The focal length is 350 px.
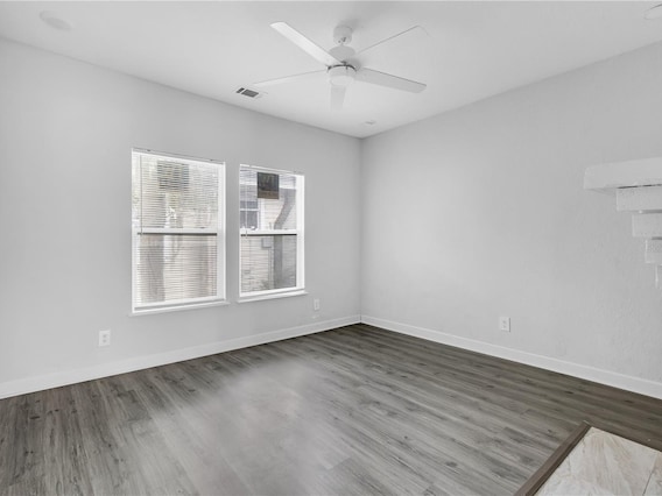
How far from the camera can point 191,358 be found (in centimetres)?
345

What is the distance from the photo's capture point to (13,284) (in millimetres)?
2541

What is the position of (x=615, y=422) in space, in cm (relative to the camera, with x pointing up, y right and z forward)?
(-114, 186, 239)

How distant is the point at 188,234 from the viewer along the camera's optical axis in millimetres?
3510

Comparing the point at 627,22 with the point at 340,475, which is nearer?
the point at 340,475

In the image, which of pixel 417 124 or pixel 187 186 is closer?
pixel 187 186

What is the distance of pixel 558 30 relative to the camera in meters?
2.58

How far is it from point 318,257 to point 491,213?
2099 millimetres

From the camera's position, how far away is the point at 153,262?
329cm

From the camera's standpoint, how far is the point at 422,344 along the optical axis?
4.13 m

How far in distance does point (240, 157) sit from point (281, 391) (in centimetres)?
247

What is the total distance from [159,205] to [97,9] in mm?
1587

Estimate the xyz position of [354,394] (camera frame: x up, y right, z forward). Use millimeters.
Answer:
(-1139, 180, 2746)

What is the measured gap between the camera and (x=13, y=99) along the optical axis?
8.31 ft

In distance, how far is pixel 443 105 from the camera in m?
3.91

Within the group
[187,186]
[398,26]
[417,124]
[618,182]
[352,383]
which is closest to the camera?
[618,182]

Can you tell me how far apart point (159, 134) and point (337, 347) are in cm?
286

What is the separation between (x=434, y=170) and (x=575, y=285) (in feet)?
6.19

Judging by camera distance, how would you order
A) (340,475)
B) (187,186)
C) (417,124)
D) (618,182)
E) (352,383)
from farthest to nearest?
(417,124) → (187,186) → (352,383) → (340,475) → (618,182)

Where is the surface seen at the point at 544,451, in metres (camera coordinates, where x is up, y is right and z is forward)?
(-1.14, 1.19, 2.02)

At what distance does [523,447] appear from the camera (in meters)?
2.06

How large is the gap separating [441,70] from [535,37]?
711mm
